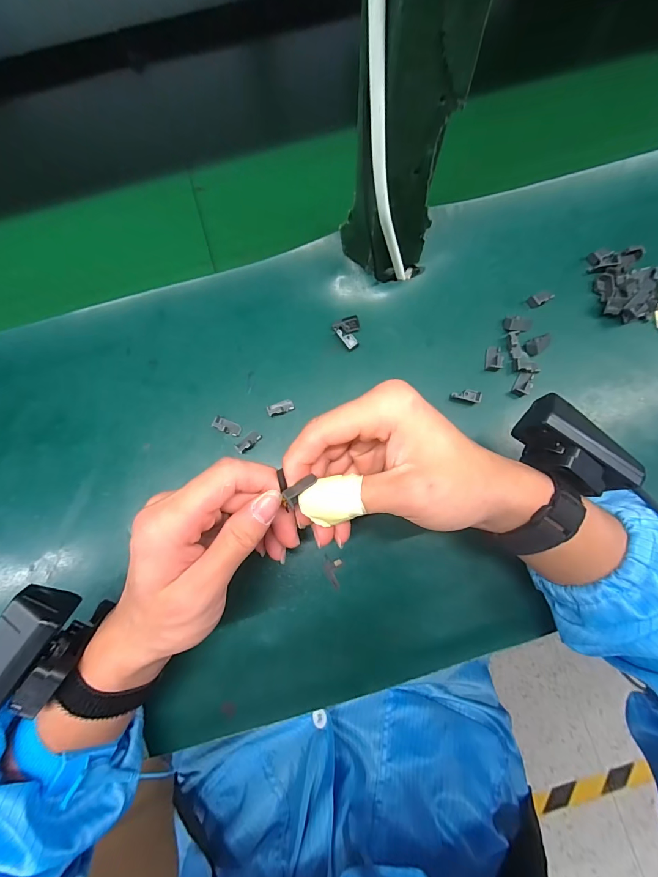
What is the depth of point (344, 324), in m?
0.303
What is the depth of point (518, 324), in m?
0.300
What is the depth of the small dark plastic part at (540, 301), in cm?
30.7
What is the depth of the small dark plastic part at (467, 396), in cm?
29.6
